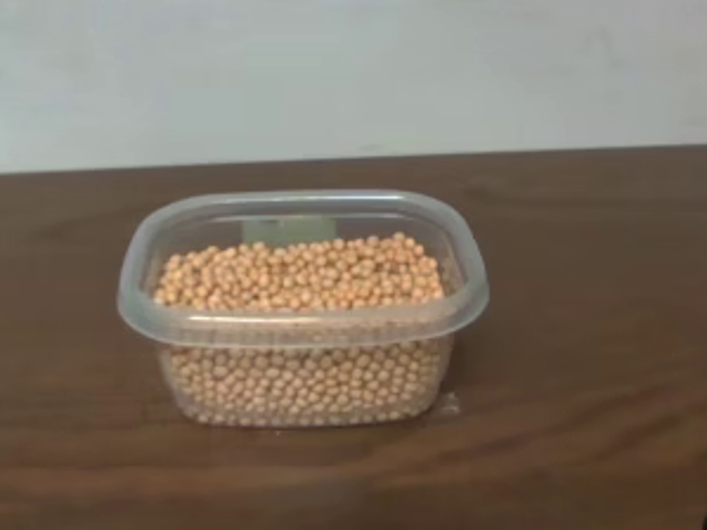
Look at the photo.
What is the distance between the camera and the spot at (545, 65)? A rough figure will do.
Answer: 60 cm.
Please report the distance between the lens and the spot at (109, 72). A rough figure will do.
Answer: 56 cm.
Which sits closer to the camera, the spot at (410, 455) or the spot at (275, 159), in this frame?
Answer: The spot at (410, 455).
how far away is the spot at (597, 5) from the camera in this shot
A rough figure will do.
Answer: 59 cm.
